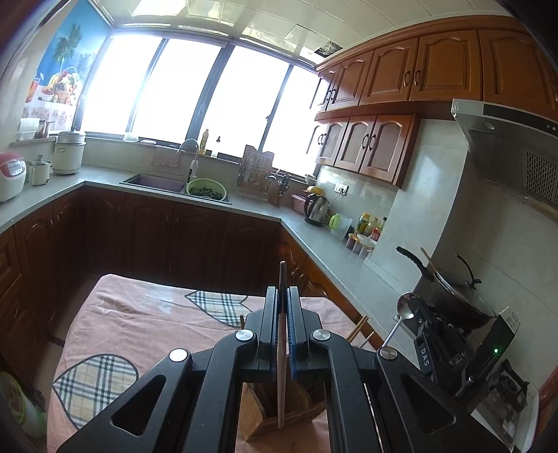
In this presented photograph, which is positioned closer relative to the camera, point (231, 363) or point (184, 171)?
point (231, 363)

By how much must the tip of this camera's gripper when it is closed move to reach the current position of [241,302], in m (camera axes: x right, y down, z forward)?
(-0.116, 0.161, 0.501)

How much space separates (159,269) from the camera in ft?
4.817

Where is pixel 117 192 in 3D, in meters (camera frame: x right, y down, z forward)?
(-1.108, -0.307, 1.162)

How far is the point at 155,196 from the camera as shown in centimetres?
126.1

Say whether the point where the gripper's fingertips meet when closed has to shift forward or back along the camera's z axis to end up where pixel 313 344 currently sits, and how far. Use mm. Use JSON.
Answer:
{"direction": "back", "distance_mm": 50}

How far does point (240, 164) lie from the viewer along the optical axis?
1942 millimetres

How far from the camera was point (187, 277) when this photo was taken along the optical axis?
1.559m

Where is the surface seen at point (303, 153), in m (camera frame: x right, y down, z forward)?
(0.235, -0.870, 2.158)

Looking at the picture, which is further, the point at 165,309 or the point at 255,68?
the point at 255,68

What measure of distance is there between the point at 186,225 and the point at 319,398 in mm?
1384

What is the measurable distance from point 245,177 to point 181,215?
0.814 m

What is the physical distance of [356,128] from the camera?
4.744ft

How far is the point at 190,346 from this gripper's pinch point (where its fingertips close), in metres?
0.398

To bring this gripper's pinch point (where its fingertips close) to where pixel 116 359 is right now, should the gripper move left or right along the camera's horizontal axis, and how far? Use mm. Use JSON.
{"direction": "left", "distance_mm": 321}

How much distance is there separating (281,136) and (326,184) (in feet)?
2.165

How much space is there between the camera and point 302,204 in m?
2.018

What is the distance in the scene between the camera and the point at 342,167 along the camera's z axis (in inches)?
61.61

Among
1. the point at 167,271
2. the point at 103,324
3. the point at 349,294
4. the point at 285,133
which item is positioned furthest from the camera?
the point at 285,133

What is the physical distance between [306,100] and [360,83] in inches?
30.57

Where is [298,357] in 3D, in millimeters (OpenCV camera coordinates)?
(7, 47, 76)

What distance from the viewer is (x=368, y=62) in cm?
114.8

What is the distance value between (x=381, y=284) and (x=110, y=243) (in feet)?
5.901

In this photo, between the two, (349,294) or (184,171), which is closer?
(349,294)

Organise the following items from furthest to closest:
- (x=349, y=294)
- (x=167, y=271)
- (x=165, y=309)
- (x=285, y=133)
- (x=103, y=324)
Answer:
(x=285, y=133) → (x=167, y=271) → (x=349, y=294) → (x=165, y=309) → (x=103, y=324)

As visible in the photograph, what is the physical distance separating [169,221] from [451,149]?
1.691m

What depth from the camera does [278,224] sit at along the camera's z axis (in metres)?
1.611
